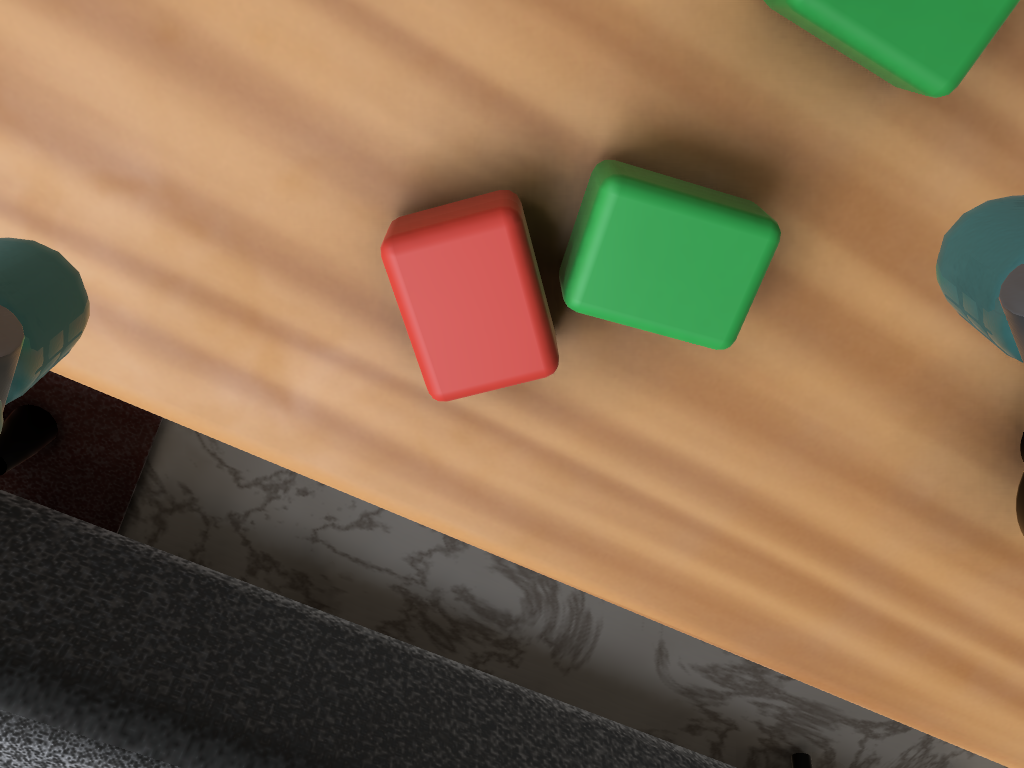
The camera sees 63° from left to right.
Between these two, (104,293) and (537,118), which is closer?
(537,118)

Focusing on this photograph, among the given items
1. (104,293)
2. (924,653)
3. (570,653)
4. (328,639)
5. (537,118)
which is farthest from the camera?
(570,653)

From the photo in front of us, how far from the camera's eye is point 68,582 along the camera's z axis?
3.093 feet

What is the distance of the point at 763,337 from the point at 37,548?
961 millimetres

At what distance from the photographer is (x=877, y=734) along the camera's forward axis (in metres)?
1.53

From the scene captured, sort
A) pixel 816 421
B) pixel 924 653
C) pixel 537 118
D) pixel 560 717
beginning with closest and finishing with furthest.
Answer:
pixel 537 118
pixel 816 421
pixel 924 653
pixel 560 717

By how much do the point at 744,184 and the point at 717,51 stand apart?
0.04 m

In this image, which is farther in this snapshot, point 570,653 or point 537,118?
point 570,653

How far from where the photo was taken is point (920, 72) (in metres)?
0.20

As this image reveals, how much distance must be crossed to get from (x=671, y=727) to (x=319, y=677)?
778 mm

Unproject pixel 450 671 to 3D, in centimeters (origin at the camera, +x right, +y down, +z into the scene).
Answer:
(-8.3, 38.8, 111.9)

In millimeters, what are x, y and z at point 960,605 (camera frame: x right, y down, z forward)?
(170, 84, 315)

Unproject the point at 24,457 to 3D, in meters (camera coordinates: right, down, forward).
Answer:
(-0.670, 0.101, 1.139)

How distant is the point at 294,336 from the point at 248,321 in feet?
0.05

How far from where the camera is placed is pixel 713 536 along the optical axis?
11.75 inches

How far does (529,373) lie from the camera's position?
238mm

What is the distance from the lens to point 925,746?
154.5cm

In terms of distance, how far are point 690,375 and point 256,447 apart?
0.15 metres

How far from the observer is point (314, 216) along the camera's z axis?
0.802 ft

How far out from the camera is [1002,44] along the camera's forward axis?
22.6 centimetres

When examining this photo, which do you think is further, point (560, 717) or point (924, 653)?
point (560, 717)

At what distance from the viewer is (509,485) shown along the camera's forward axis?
28.7 cm

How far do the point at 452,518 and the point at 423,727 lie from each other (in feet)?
2.69
